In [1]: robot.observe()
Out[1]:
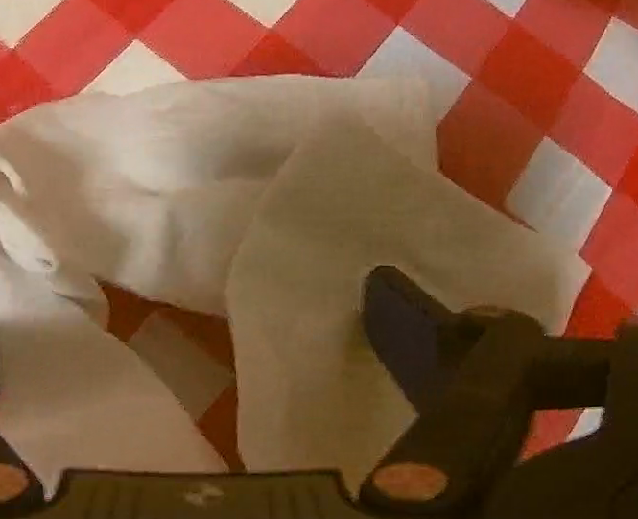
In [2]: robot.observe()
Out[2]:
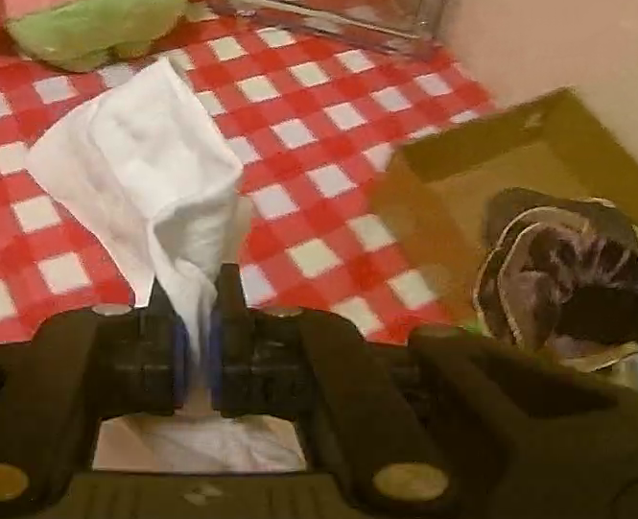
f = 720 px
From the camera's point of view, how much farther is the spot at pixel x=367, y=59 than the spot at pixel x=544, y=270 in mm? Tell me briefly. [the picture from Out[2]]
The spot at pixel x=367, y=59 sits 413 mm further back.
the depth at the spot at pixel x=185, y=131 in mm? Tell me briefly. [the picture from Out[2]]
The spot at pixel x=185, y=131 sits about 143 mm away.
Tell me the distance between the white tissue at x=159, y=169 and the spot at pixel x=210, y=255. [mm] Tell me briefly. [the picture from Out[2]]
The distance is about 22 mm.
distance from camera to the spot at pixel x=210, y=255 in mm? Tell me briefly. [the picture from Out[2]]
Somewhere near 132 mm.
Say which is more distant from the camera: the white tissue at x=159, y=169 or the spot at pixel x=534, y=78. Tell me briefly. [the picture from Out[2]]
Probably the spot at pixel x=534, y=78.
